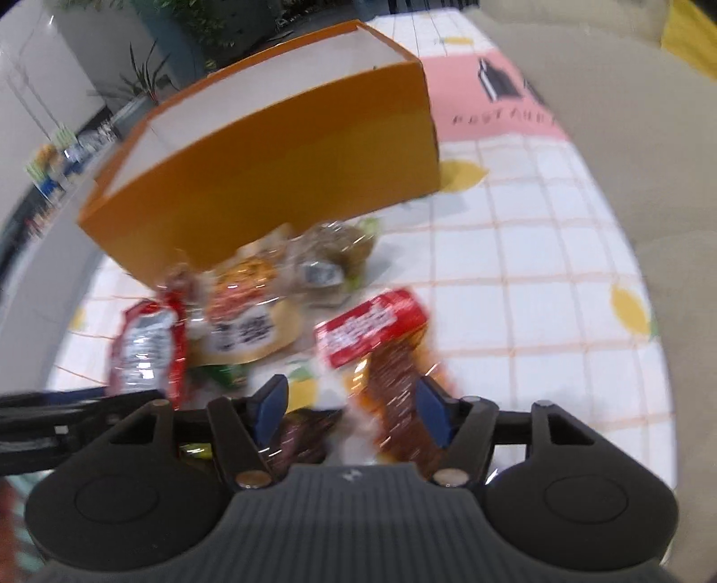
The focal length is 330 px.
Q1. Find a red label header and give the pixel. Answer "NOT_FOUND" if you can't see it.
A1. x=373, y=326

